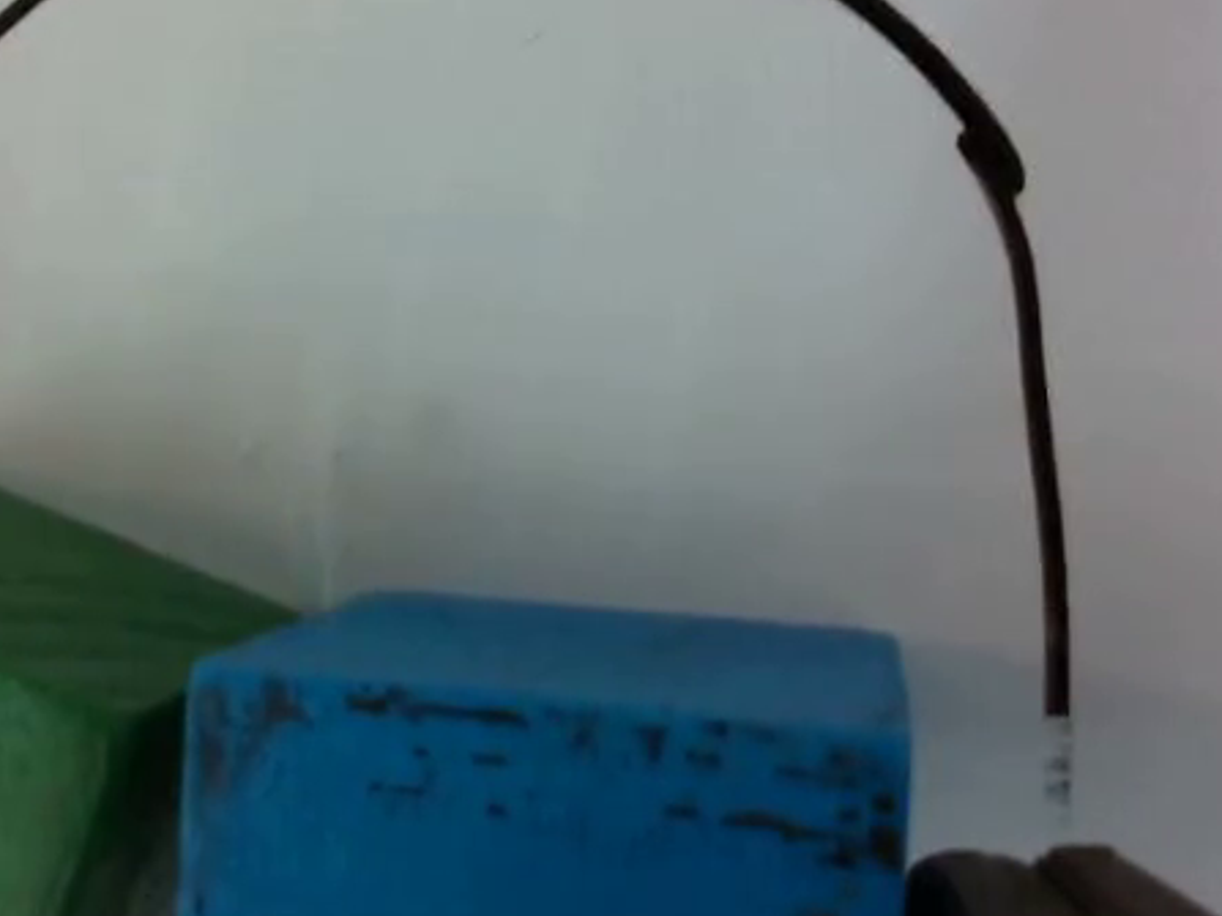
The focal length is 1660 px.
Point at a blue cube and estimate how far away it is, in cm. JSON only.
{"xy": [534, 865], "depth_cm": 11.0}
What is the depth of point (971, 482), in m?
0.15
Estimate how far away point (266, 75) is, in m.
0.17
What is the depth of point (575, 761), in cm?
10.9
